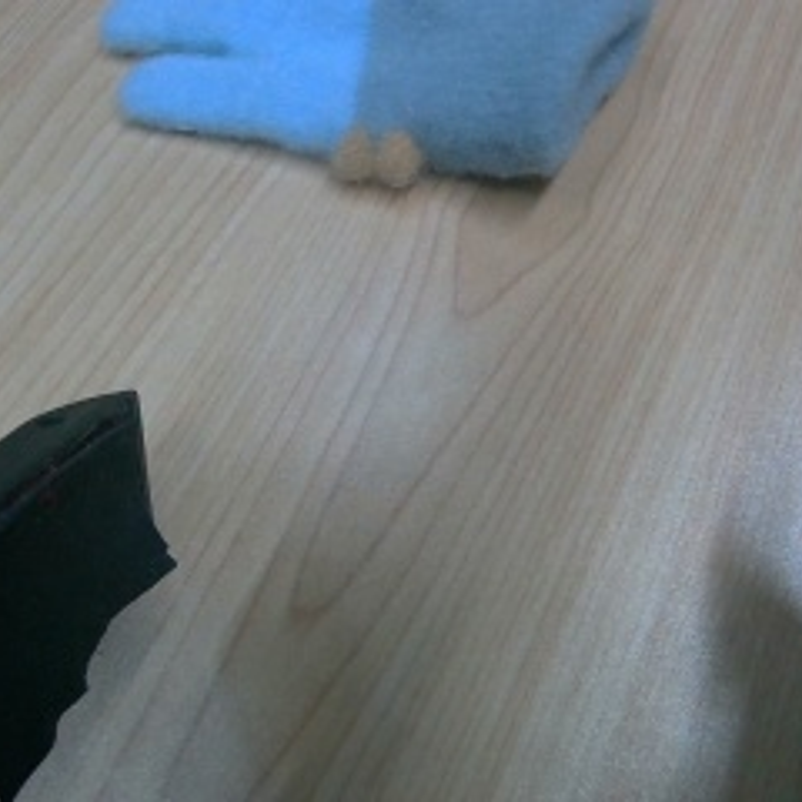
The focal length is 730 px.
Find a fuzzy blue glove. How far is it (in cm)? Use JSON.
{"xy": [395, 88], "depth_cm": 14.6}
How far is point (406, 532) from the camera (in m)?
0.11
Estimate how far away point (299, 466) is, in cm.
12.0
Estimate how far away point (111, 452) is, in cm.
8.1
